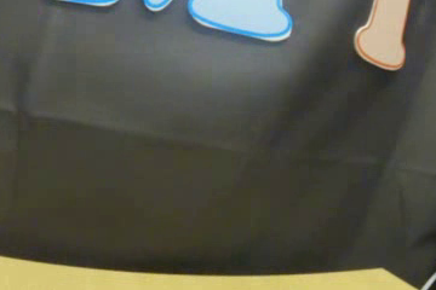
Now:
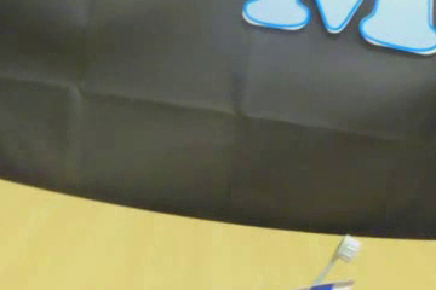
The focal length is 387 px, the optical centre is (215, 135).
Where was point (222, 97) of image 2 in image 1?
[4, 90]
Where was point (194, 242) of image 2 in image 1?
out of view
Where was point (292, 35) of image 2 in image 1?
[102, 13]
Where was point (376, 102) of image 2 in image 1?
[203, 101]
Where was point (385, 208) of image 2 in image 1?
[223, 235]
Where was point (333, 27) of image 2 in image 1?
[154, 3]
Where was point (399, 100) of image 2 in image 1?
[234, 100]
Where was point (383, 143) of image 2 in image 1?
[214, 153]
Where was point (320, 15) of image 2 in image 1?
out of view
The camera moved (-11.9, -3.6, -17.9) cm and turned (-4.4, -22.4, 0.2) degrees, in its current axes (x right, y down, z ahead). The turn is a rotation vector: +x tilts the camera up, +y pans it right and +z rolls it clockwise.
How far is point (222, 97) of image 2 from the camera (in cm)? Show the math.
Match in image 1: (4, 90)
Lens distortion: too large to triangulate
Depth by eye ~ 81.9 cm
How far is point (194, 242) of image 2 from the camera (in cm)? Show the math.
Match in image 1: out of view, so can't triangulate
Depth by eye ~ 65.4 cm
